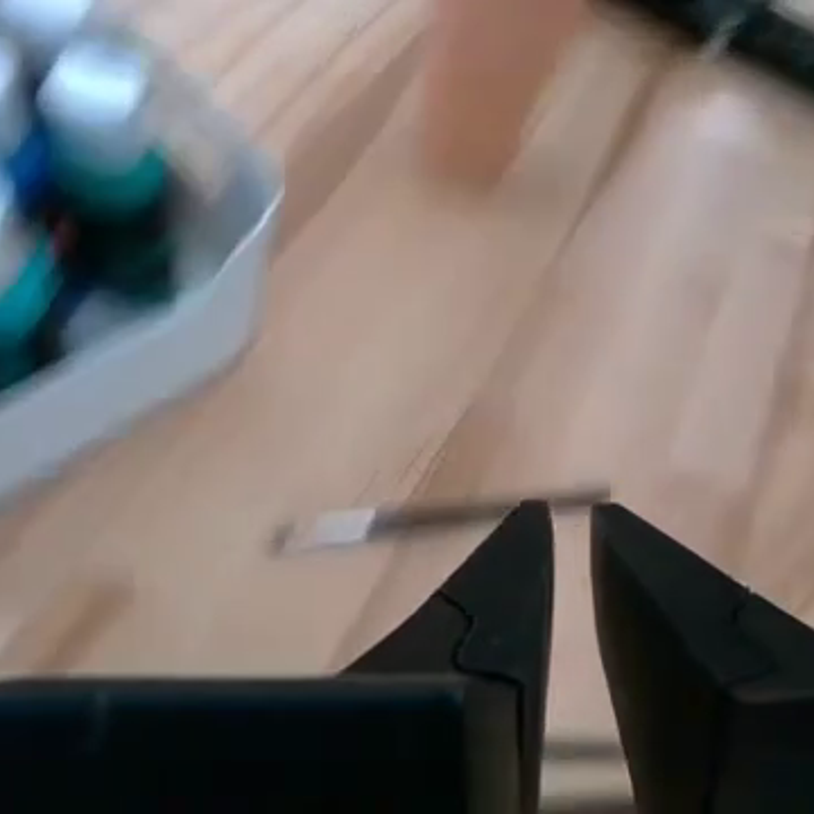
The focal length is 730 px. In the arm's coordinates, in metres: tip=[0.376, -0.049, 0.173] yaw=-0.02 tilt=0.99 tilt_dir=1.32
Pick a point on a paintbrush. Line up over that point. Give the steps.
Paintbrush: pixel (344, 527)
Going straight down, the gripper lands at: (375, 750)
Gap right in the image: about -0.021 m
Gap up in the image: about 0.078 m
Image right, in the arm's axes = (cos(yaw), sin(yaw)) = (cos(-0.02), sin(-0.02)) = (1.000, -0.020)
Image up, in the arm's axes = (-sin(yaw), cos(yaw)) = (0.020, 1.000)
Move = gap right * image right + gap up * image up = -0.021 * (1.000, -0.020) + 0.078 * (0.020, 1.000) = (-0.019, 0.078) m
Goal = tip + move = (0.376, -0.049) + (-0.019, 0.078) = (0.357, 0.029) m
Length of the move = sqrt((-0.019)^2 + 0.078^2) = 0.080 m
Lined up already (within 0.02 m)? 0.080 >= 0.02, so no
